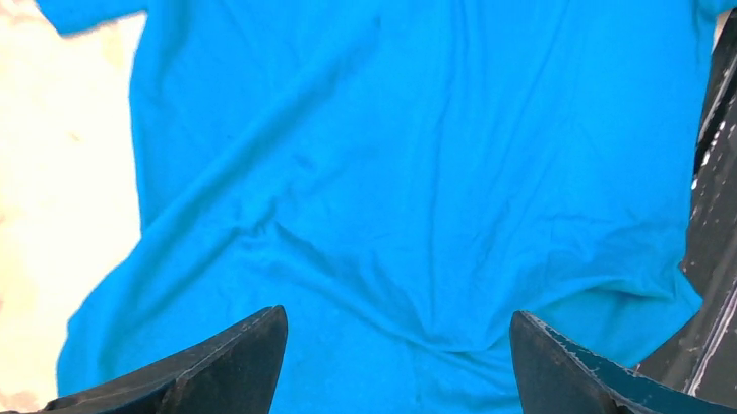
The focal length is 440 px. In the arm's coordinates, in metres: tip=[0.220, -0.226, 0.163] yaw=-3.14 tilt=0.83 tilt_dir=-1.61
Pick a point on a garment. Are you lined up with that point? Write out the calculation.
Garment: pixel (415, 157)
Spot straight below the gripper: (396, 280)
Gap right in the image: about 0.011 m
Gap up in the image: about 0.085 m
Image right, in the arm's axes = (cos(yaw), sin(yaw)) = (cos(-3.14), sin(-3.14)) = (-1.000, -0.002)
Image up, in the arm's axes = (-sin(yaw), cos(yaw)) = (0.002, -1.000)
Move = gap right * image right + gap up * image up = 0.011 * (-1.000, -0.002) + 0.085 * (0.002, -1.000) = (-0.011, -0.085) m
New position = tip + move = (0.220, -0.226) + (-0.011, -0.085) = (0.209, -0.311) m
Distance to move = sqrt((-0.011)^2 + (-0.085)^2) = 0.086 m
Lined up (within 0.02 m)? 0.086 >= 0.02, so no
